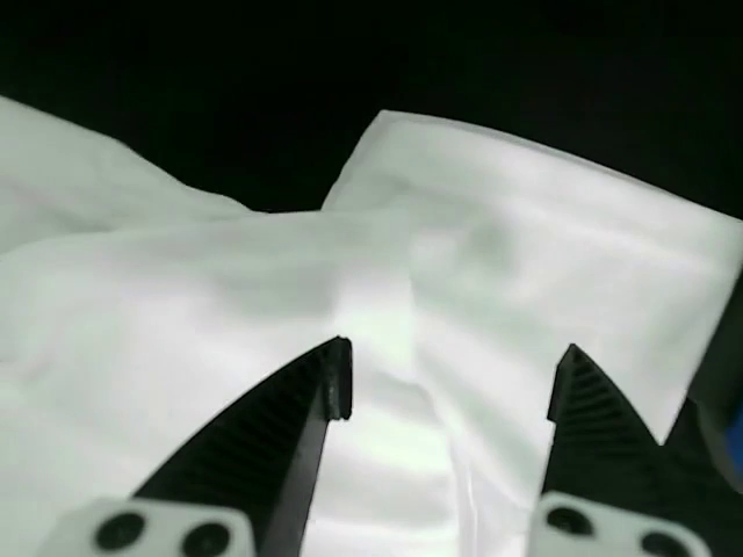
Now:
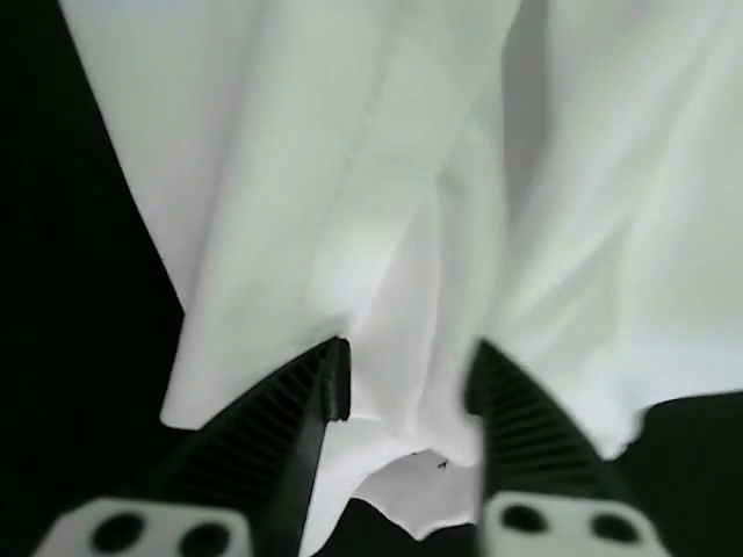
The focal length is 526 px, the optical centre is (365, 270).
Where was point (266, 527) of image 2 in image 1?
on the gripper
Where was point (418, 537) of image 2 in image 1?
out of view
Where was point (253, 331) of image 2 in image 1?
[17, 451]
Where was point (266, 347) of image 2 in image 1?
[34, 462]
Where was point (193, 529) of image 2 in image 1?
on the gripper
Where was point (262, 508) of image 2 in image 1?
on the gripper
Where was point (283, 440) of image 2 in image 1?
on the gripper
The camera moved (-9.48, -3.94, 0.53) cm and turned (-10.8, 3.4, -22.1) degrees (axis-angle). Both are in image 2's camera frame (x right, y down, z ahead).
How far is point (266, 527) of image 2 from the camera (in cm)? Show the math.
Match in image 1: it moves with the camera, so can't triangulate
Depth by eye ≈ 8.9 cm
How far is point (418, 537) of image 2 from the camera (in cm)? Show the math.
Match in image 1: out of view, so can't triangulate
Depth by eye ≈ 18.7 cm
